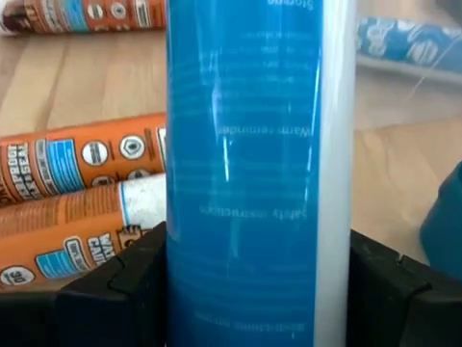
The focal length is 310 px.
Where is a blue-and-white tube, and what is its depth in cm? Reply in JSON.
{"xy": [436, 52], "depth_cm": 28.0}
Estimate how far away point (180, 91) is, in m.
0.071
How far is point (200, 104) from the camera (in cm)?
6.7
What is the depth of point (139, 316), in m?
0.062
